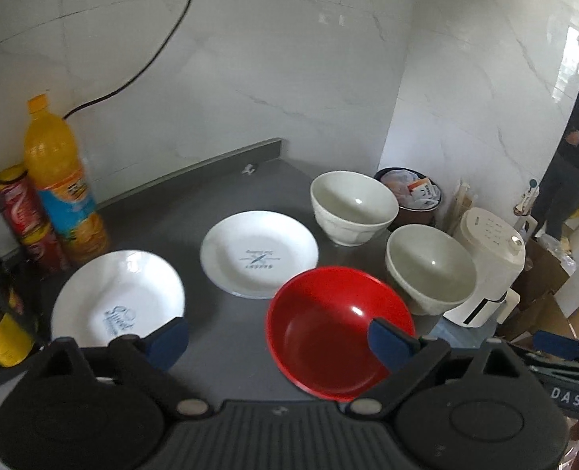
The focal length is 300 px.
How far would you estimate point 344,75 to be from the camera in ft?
2.32

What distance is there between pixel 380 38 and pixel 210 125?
0.58 m

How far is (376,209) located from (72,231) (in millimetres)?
516

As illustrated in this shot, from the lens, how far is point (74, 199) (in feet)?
1.10

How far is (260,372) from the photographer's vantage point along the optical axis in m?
0.33

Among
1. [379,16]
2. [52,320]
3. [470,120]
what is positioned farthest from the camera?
[470,120]

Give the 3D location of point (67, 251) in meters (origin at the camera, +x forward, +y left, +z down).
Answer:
(0.383, 0.361, 0.023)

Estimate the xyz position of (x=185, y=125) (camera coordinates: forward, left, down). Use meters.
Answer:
(0.503, 0.193, -0.207)

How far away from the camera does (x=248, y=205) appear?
1.854 feet

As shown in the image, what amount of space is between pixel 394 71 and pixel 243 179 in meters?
0.67

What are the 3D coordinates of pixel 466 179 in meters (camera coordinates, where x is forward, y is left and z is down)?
(0.887, -0.617, -0.199)

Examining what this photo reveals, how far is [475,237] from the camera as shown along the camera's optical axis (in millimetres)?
575

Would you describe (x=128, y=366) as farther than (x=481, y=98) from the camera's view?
No

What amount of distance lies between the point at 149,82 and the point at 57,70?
161 millimetres

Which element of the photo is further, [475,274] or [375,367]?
[475,274]

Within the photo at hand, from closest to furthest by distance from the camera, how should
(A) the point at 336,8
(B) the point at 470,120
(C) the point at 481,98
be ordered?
(A) the point at 336,8 → (C) the point at 481,98 → (B) the point at 470,120

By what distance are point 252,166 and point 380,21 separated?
0.58 meters

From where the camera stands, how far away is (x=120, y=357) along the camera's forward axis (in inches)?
2.86

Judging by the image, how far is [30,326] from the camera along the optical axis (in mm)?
254

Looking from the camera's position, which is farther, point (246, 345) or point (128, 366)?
point (246, 345)

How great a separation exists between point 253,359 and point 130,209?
362 millimetres

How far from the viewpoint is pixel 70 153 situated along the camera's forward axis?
309mm

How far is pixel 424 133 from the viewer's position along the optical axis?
0.94 meters
